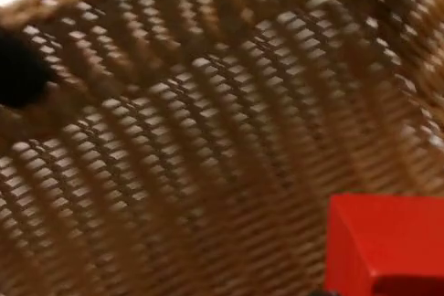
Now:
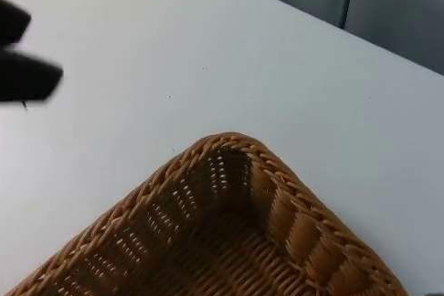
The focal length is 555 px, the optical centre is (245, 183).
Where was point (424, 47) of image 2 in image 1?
out of view
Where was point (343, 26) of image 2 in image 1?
out of view
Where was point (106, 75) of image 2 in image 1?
out of view
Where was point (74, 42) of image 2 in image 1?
out of view
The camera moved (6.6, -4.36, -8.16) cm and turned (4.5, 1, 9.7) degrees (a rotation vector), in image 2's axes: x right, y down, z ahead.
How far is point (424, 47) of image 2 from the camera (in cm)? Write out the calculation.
In image 1: out of view, so can't triangulate
Depth ≈ 54.7 cm
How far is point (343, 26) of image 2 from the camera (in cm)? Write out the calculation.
In image 1: out of view, so can't triangulate
Depth ≈ 58.4 cm
